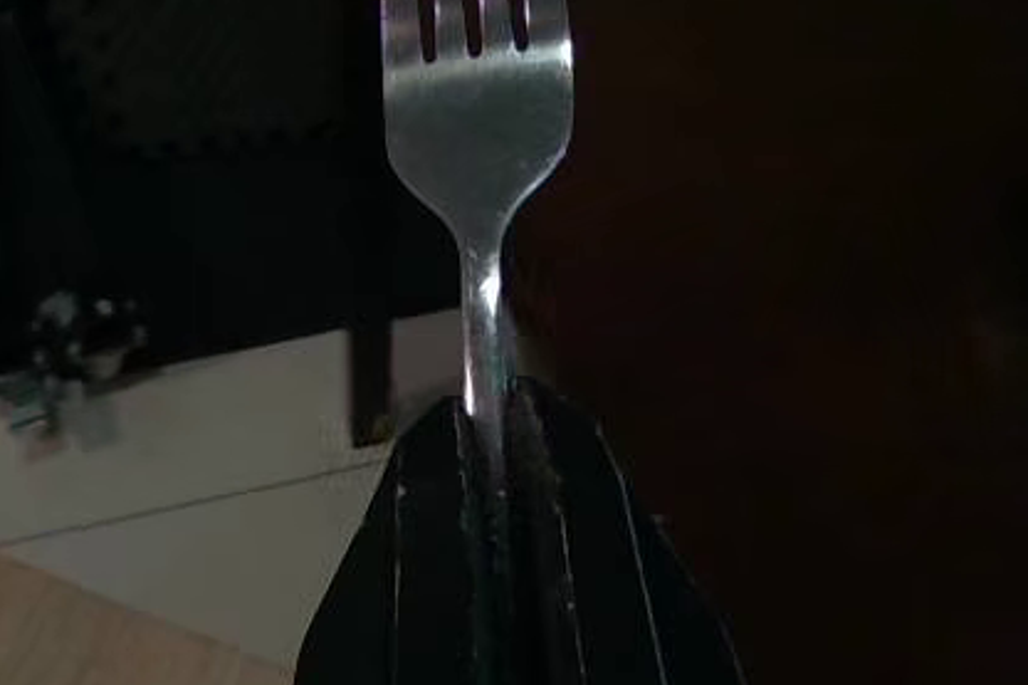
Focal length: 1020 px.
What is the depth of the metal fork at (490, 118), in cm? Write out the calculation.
Real span: about 2.3 cm
Endpoints: (387, 122), (572, 116)
Apparent span = sqrt((572 - 387)^2 + (122 - 116)^2) = 185 px
Depth = focal length * real span / apparent span = 1020 * 2.3 / 185 = 12.7 cm
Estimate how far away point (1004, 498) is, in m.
0.328
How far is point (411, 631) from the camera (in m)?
0.073
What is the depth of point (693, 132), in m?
0.443
